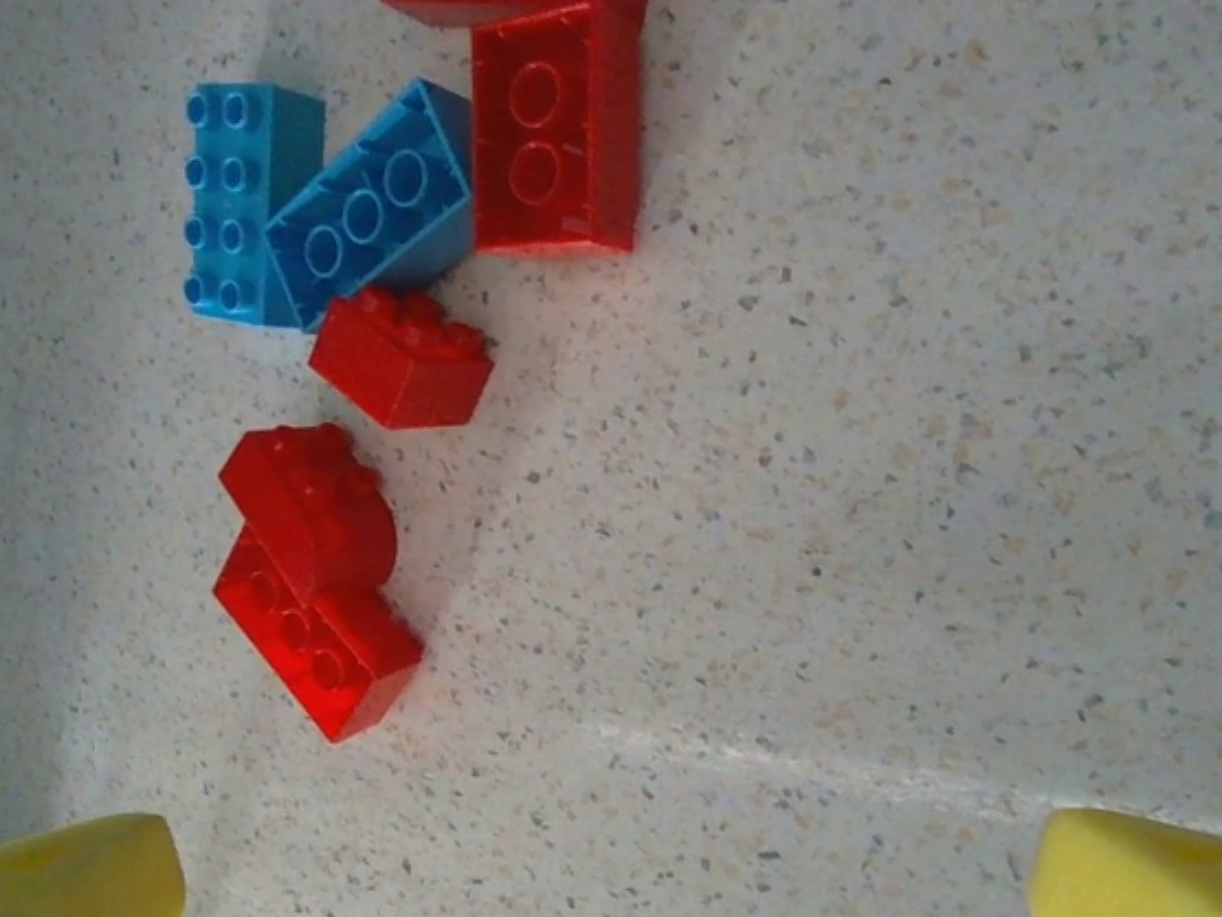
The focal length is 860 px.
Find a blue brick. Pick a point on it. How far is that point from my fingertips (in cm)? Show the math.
Where the fingertips would meet: pixel (602, 856), depth: about 9.3 cm
Blue brick: pixel (383, 218), depth: about 20.8 cm
Forward = object depth - fingertip depth = 20.8 - 9.3 = 11.5 cm
Right of the fingertips: about -5.1 cm
Down from the fingertips: about -11.2 cm
Distance = sqrt(forward^2 + right^2 + down^2) = sqrt(11.5^2 + (-5.1)^2 + (-11.2)^2) = 16.8 cm
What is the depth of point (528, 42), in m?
0.182
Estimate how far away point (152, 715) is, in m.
0.334
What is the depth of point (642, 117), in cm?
19.4
